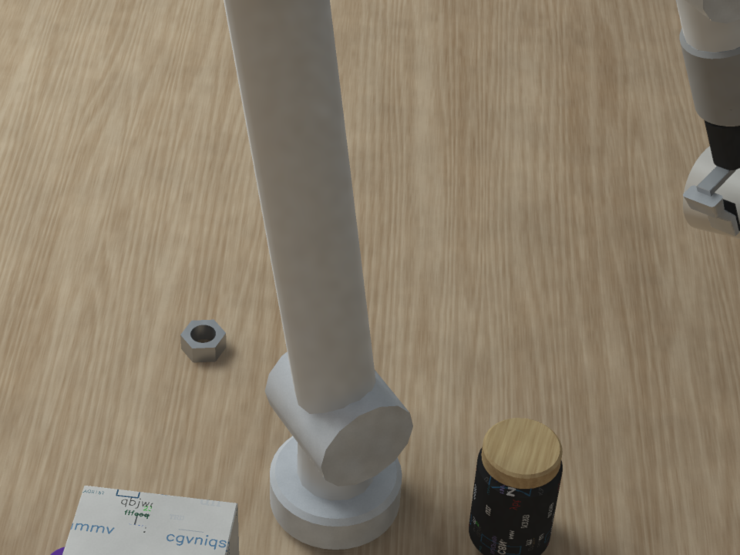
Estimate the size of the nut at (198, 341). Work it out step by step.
True span ≈ 3.6 cm
Edge pixels: (181, 341), (225, 341)
Span in pixels = 225 − 181 = 44 px
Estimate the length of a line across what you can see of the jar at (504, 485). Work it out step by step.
True span ≈ 6.0 cm
Edge pixels: (474, 482), (558, 493)
Span in pixels = √((558 − 474)² + (493 − 482)²) = 85 px
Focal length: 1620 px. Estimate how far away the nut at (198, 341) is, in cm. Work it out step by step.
Distance from the camera = focal length × true span / span in pixels = 1620 × 3.6 / 44 = 132.5 cm
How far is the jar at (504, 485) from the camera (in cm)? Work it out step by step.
Distance from the camera = focal length × true span / span in pixels = 1620 × 6.0 / 85 = 114.4 cm
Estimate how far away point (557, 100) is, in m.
1.60
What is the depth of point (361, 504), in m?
1.18
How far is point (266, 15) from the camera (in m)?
0.86
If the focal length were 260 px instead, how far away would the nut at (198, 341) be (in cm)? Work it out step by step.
Distance from the camera = focal length × true span / span in pixels = 260 × 3.6 / 44 = 21.3 cm
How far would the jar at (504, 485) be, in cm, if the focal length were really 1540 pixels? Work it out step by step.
Distance from the camera = focal length × true span / span in pixels = 1540 × 6.0 / 85 = 108.7 cm
